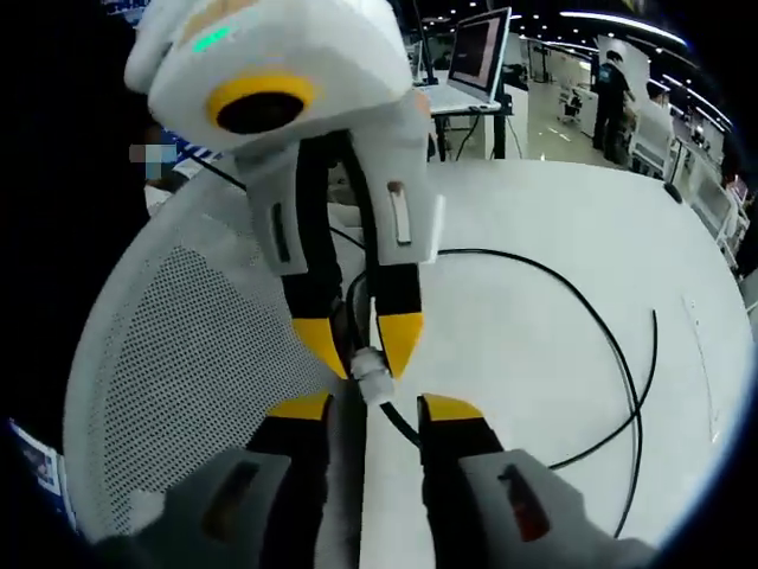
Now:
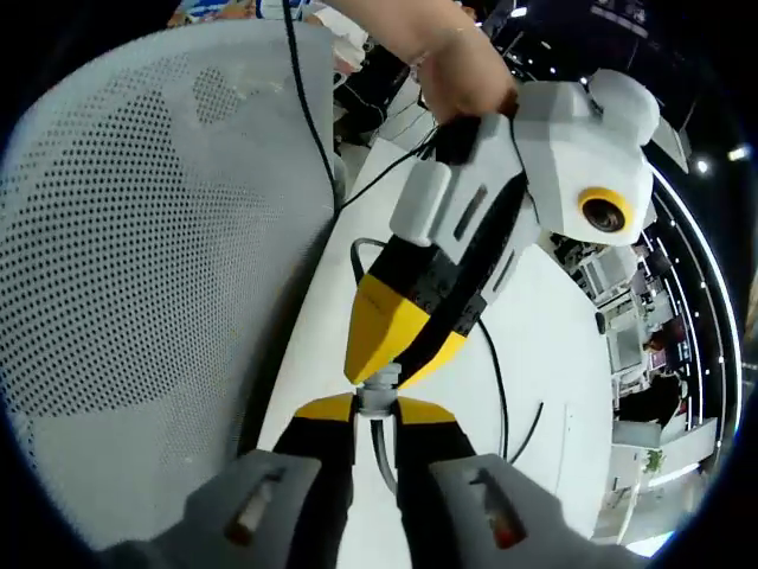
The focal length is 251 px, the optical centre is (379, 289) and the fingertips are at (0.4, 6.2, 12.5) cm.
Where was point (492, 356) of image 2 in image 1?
[574, 293]
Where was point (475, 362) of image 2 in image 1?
[558, 307]
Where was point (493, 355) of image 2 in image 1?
[575, 291]
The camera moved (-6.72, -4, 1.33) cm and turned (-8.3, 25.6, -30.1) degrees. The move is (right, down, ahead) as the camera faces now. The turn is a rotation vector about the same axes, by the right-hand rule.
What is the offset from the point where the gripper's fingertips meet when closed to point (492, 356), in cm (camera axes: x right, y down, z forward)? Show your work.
Match in image 1: (574, 293)
Lens distortion: too large to triangulate
Depth by eye: about 33.4 cm
Right of the camera: about 16.7 cm
Down from the camera: about 9.9 cm
Offset = (right, down, depth) - fingertips = (16.7, 9.9, 33.4) - (0.4, 6.2, 12.5) = (16.3, 3.7, 20.9) cm
If I closed now, would that point be between the fingertips? no
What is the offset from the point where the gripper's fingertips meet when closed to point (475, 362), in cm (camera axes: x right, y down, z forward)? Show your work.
Match in image 1: (558, 307)
Lens distortion: too large to triangulate
Depth by eye: about 31.3 cm
Right of the camera: about 13.1 cm
Down from the camera: about 9.9 cm
Offset = (right, down, depth) - fingertips = (13.1, 9.9, 31.3) - (0.4, 6.2, 12.5) = (12.7, 3.7, 18.8) cm
If I closed now, would that point be between the fingertips? no
